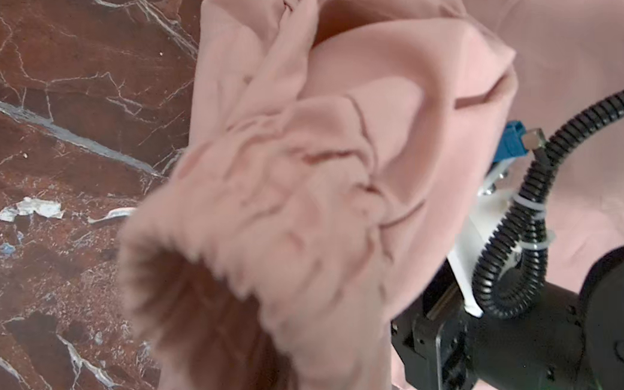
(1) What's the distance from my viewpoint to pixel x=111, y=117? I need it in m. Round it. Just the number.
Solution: 0.27
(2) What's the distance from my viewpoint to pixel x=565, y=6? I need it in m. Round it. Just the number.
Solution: 0.29
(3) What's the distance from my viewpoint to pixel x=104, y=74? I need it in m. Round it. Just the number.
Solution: 0.26
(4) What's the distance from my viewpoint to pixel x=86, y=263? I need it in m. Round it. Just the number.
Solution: 0.29
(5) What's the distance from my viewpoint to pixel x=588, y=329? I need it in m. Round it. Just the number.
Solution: 0.14
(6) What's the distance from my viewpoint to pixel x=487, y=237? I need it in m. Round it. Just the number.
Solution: 0.19
